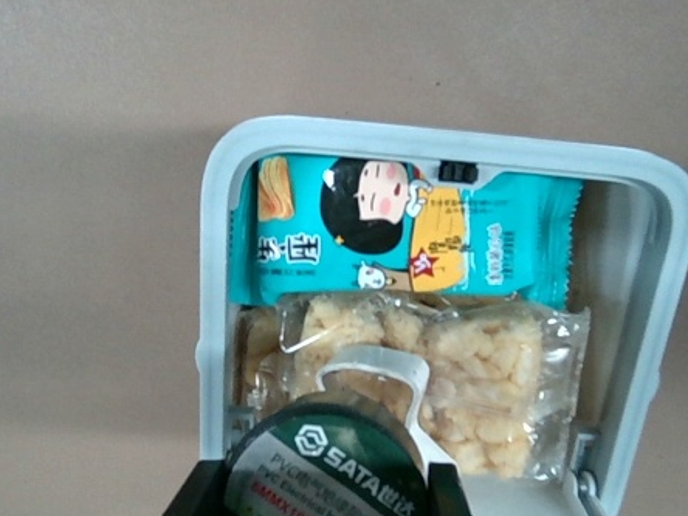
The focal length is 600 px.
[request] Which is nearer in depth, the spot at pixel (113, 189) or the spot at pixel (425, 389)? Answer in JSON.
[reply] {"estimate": "spot at pixel (425, 389)"}
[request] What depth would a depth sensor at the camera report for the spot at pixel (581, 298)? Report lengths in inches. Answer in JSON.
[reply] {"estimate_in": 7.9}
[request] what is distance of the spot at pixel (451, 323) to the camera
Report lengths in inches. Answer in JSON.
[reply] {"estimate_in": 7.4}
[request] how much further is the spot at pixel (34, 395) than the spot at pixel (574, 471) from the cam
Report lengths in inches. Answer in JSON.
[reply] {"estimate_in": 4.8}
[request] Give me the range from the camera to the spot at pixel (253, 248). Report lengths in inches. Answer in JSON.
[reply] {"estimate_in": 7.6}
